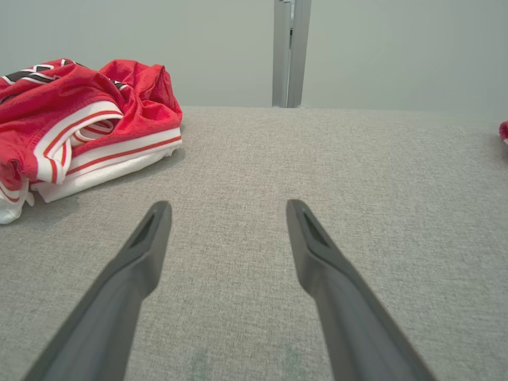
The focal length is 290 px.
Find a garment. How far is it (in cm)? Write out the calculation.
Position in the image: (68, 124)
Opposite edges: (37, 65), (87, 187)
Size in pixels = √((87 − 37)² + (187 − 65)²) = 132 px
True size ≈ 11.7 cm
Distance from the camera = focal length × true size / size in pixels = 290 × 11.7 / 132 = 25.7 cm
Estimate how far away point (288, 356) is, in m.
0.149
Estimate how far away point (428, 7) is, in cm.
54.7
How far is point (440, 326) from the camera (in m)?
0.152
